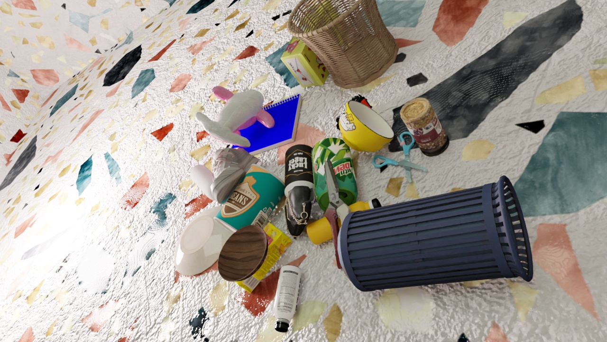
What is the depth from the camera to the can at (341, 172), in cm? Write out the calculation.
Edges: (336, 137), (347, 205)
Physical size across the view ≈ 13.7 cm
Size in the image = √((347 - 336)² + (205 - 137)²) = 69 px
Focal length ≈ 440 px
Distance from the camera = focal length × physical size / size in the image = 440 × 13.7 / 69 = 87.4 cm
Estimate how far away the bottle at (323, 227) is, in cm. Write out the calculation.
Edges: (309, 237), (380, 202)
Physical size across the view ≈ 14.7 cm
Size in the image = √((380 - 309)² + (237 - 202)²) = 79 px
Distance from the camera = focal length × physical size / size in the image = 440 × 14.7 / 79 = 81.9 cm
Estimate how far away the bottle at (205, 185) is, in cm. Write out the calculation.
Edges: (191, 168), (218, 201)
Physical size across the view ≈ 10.9 cm
Size in the image = √((218 - 191)² + (201 - 168)²) = 43 px
Distance from the camera = focal length × physical size / size in the image = 440 × 10.9 / 43 = 111.5 cm
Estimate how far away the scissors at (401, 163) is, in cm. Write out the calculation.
Edges: (374, 167), (412, 135)
Physical size across the view ≈ 9.6 cm
Size in the image = √((412 - 374)² + (167 - 135)²) = 50 px
Distance from the camera = focal length × physical size / size in the image = 440 × 9.6 / 50 = 84.5 cm
